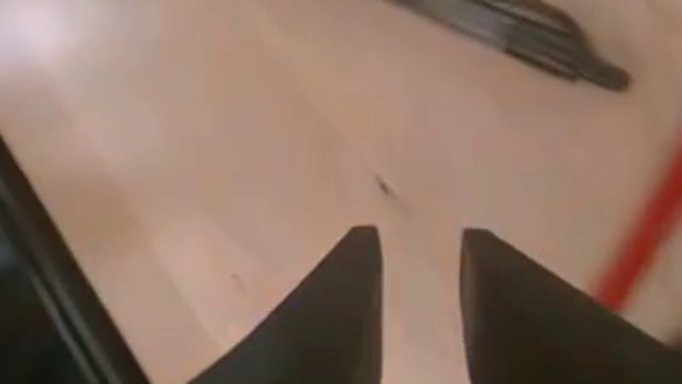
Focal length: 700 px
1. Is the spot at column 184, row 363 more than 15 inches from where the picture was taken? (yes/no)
no
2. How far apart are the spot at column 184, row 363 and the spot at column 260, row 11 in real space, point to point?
Somewhere around 5.3 inches.
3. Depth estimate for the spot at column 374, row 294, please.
3.1 inches or so.
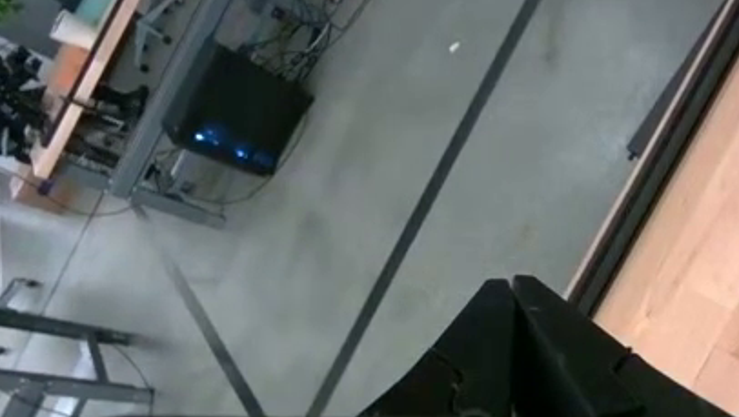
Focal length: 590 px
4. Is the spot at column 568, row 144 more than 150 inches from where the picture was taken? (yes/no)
no
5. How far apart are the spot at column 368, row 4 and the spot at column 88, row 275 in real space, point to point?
Somewhere around 115.2 inches.
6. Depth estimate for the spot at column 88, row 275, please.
174.2 inches or so.
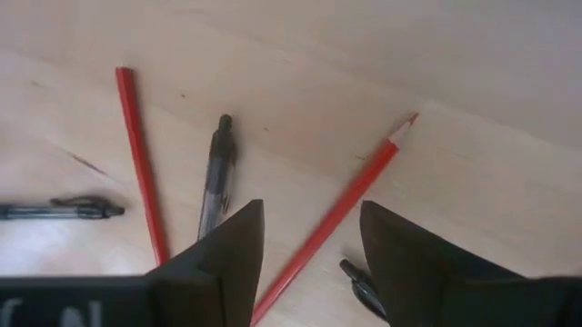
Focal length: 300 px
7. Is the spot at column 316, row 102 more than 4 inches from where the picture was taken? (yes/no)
yes
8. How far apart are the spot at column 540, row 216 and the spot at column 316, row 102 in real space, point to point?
Somewhere around 4.3 inches.
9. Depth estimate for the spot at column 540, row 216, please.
4.9 inches or so.
